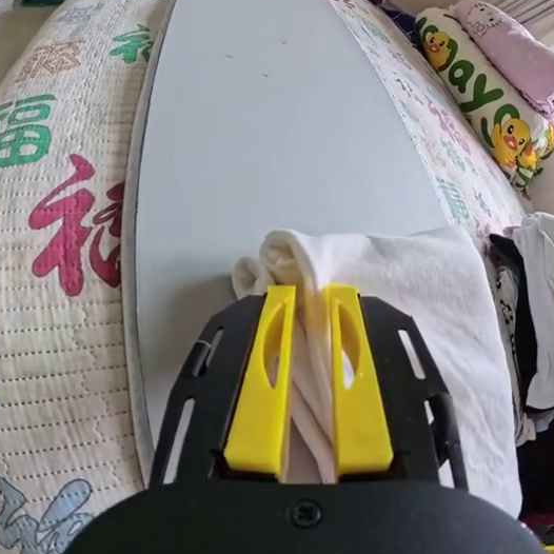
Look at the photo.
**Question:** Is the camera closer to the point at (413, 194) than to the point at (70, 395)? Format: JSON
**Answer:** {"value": false}

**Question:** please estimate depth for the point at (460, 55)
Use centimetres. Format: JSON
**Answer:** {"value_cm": 102.8}

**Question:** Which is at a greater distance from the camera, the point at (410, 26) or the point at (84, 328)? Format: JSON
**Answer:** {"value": "point at (410, 26)"}

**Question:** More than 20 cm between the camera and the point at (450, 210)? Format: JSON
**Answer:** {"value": true}

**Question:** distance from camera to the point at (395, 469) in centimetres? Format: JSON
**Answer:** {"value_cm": 5.6}

